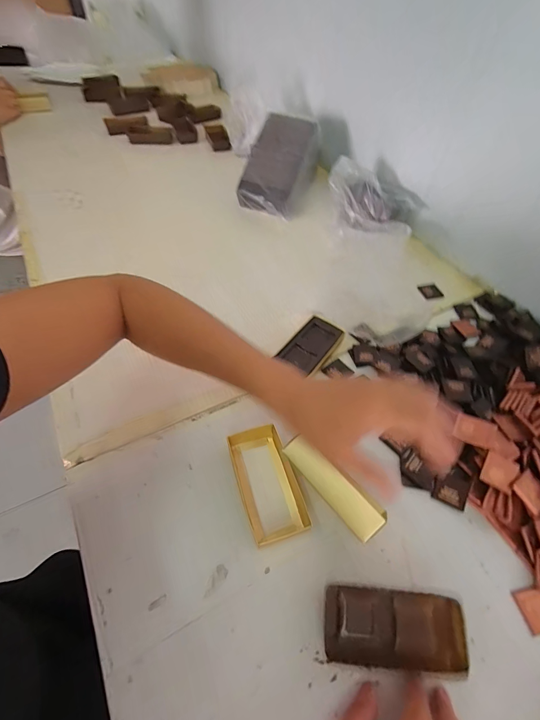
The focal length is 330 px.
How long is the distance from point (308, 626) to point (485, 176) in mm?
1354

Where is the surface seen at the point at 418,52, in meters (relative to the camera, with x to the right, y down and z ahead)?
(0.424, -0.880, 0.952)

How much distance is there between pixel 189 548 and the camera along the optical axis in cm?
33.1

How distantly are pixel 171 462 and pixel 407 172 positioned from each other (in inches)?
48.22

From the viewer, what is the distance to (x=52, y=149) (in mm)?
938

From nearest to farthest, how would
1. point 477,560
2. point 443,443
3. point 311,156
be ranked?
point 443,443, point 477,560, point 311,156

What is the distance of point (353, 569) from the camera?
0.33 metres

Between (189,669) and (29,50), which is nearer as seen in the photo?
(189,669)

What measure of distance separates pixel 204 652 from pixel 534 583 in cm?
32.0

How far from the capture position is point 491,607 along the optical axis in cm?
31.7

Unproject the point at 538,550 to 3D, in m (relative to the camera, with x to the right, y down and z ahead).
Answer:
(0.267, 0.189, 0.332)

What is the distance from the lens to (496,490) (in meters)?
0.36

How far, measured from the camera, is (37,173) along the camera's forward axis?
100.1 cm

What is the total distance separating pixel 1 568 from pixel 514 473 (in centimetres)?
62.9

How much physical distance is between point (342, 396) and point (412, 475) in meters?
0.17

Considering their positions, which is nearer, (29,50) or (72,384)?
(72,384)

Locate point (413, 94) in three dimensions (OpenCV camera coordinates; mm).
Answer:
(430, -796, 998)

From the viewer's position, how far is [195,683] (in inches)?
10.86

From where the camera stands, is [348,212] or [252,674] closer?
[252,674]

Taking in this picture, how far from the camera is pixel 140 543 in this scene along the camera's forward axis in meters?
0.33

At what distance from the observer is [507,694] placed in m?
0.28

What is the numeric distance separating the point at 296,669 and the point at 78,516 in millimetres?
246

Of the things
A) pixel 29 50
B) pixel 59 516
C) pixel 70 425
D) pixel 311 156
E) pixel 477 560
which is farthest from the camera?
pixel 29 50
